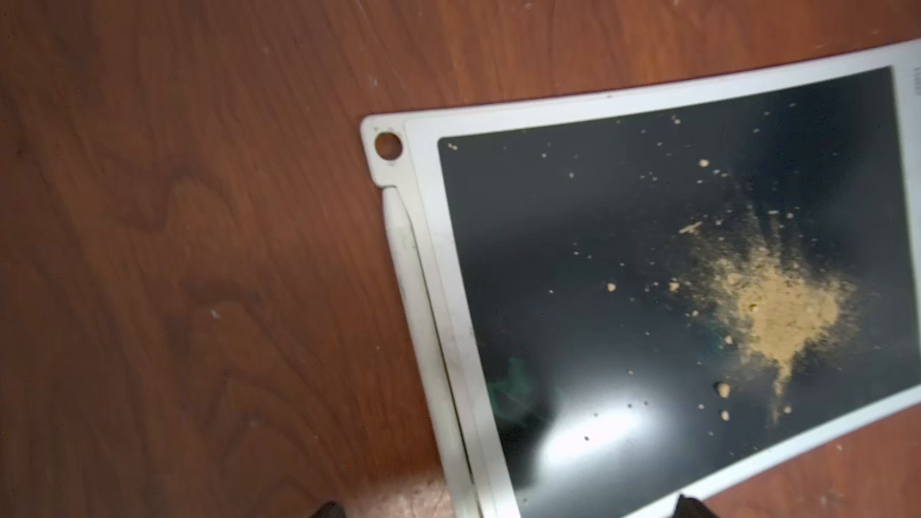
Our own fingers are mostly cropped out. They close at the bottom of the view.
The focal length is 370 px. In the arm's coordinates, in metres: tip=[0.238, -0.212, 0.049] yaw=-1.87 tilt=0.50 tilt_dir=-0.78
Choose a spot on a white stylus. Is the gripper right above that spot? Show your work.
White stylus: at (428, 364)
Where the gripper would land: (487, 454)
Error right in the picture ≈ -0.020 m
Error up in the picture ≈ 0.030 m
Picture right, in the arm's axes = (cos(yaw), sin(yaw)) = (cos(-1.87), sin(-1.87)) = (-0.295, -0.956)
Picture up, in the arm's axes = (-sin(yaw), cos(yaw)) = (0.956, -0.295)
Move = error right × picture right + error up × picture up = -0.020 × (-0.295, -0.956) + 0.030 × (0.956, -0.295) = (0.035, 0.010) m
Goal = tip + move = (0.238, -0.212) + (0.035, 0.010) = (0.273, -0.202) m
Length of the move = √(0.035² + 0.010²) = 0.036 m
Lined up (within 0.02 m)? 0.036 ≥ 0.02, so no
